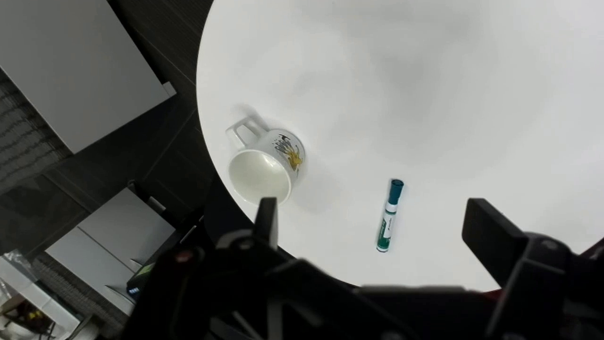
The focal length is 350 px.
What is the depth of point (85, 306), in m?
1.358
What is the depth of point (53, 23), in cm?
101.9
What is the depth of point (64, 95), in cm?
99.7
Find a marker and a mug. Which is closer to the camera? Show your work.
Marker: pixel (397, 183), depth ≈ 49.8 cm
Mug: pixel (267, 154), depth ≈ 44.4 cm
Compare the depths: 44.4 < 49.8
Closer to the camera: mug
